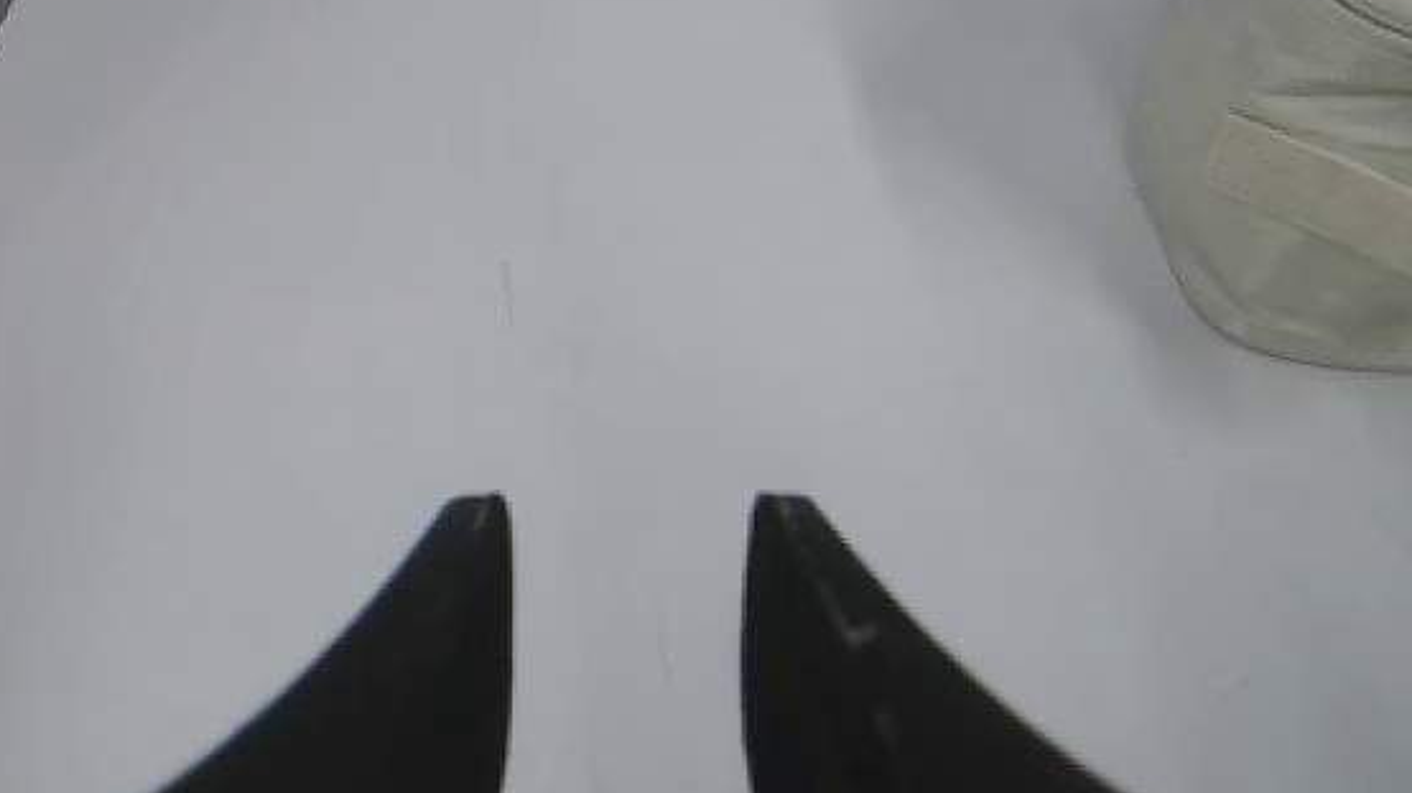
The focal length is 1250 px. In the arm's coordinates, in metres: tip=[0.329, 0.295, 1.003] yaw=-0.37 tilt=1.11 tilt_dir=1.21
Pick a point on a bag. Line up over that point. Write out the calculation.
Bag: pixel (1285, 131)
Going straight down, the gripper lands: below the image
Offset right in the image ≈ 0.214 m
Offset up in the image ≈ 0.247 m
Image right, in the arm's axes = (cos(yaw), sin(yaw)) = (cos(-0.37), sin(-0.37)) = (0.932, -0.362)
Image up, in the arm's axes = (-sin(yaw), cos(yaw)) = (0.362, 0.932)
Move = offset right × image right + offset up × image up = 0.214 × (0.932, -0.362) + 0.247 × (0.362, 0.932) = (0.289, 0.153) m
Target = tip + move = (0.329, 0.295) + (0.289, 0.153) = (0.618, 0.448) m
Distance to move = √(0.289² + 0.153²) = 0.327 m
Already lined up (within 0.02 m)? 0.327 ≥ 0.02, so no
